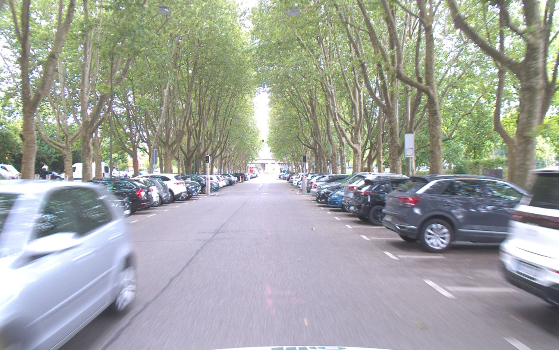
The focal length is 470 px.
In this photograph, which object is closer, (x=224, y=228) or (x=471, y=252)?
(x=471, y=252)

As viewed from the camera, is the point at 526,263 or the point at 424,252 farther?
the point at 424,252

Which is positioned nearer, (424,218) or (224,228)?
(424,218)

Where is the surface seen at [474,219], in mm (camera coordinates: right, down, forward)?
(3810, 906, 9433)

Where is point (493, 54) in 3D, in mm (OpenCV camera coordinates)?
(6512, -3489, 14622)

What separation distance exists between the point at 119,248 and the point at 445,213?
6751 millimetres

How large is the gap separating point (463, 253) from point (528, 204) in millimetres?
4238

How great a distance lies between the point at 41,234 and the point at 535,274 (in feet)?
15.2

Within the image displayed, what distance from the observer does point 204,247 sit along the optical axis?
9670 millimetres

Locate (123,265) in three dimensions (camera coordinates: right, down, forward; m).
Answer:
(-1.69, 0.93, 4.92)

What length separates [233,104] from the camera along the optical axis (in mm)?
77540

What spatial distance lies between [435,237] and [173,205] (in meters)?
17.5

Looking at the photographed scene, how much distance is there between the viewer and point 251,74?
76710 millimetres

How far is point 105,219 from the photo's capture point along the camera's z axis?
475 cm

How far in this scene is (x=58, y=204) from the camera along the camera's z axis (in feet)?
15.3

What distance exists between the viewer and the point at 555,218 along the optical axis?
4596 mm

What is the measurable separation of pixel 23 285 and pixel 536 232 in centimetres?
470

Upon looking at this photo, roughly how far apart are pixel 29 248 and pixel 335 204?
54.8 ft

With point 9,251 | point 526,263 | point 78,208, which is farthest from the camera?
point 526,263

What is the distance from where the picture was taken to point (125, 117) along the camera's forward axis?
67442mm

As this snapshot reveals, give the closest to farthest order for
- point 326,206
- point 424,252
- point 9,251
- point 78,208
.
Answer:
point 9,251 < point 78,208 < point 424,252 < point 326,206

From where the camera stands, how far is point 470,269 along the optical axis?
7740 millimetres

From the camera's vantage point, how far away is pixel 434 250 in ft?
31.2
